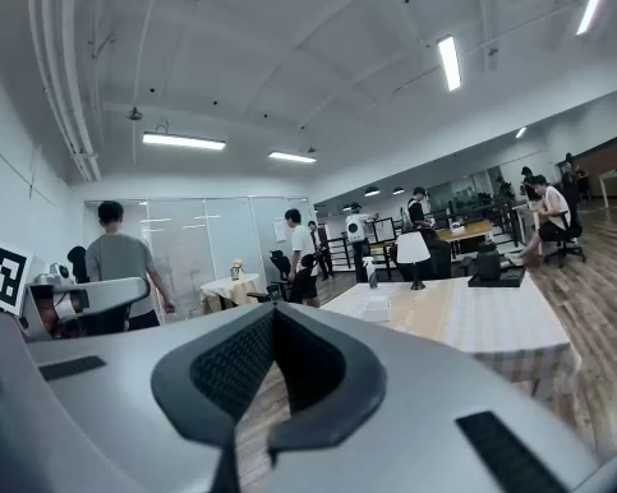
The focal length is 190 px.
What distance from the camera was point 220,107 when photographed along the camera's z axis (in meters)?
2.560

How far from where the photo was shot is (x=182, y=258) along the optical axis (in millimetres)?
3019

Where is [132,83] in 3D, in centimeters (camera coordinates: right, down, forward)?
(-235.3, -213.4, 136.0)

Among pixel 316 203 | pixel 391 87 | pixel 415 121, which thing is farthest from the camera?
pixel 316 203

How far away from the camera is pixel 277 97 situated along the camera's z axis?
2.772 m

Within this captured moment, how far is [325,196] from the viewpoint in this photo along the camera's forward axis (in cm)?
535.3

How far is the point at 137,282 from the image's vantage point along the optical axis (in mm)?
167

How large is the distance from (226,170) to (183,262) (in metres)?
2.184

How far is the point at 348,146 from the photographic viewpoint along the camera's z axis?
4531mm

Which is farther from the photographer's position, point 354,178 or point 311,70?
point 354,178

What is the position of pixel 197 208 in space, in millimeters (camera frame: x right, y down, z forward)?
(-2130, -678, 3281)

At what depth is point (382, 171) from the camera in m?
4.164

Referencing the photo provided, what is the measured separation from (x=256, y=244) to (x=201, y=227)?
1254 millimetres

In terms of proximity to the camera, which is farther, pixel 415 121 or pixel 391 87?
pixel 415 121

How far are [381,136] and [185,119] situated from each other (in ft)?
13.532

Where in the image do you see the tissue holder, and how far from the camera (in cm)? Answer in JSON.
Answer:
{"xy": [374, 304], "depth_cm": 99.6}

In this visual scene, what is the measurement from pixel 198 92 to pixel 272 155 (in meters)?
1.673

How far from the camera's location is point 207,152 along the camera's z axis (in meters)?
3.447
